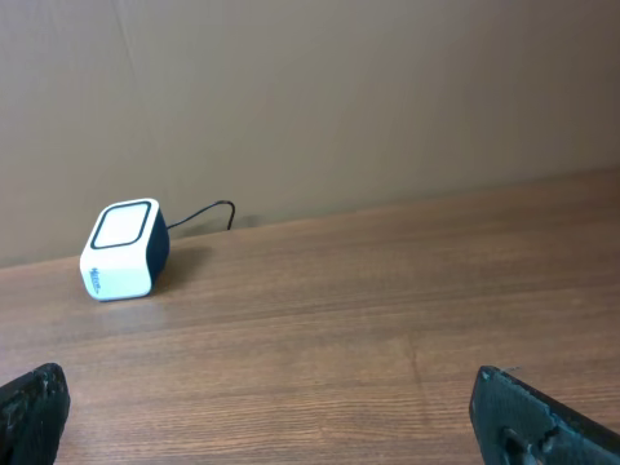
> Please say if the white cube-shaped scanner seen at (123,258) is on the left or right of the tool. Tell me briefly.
Looks like left.
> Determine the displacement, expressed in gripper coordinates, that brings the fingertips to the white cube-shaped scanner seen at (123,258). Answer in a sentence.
Move the gripper 178 mm to the left, 168 mm down and 370 mm forward.
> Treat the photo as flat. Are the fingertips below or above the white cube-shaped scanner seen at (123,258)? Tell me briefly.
In the photo, the fingertips are below the white cube-shaped scanner seen at (123,258).
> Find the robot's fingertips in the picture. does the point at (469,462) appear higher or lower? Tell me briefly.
In the picture, the point at (469,462) appears lower than the robot's fingertips.
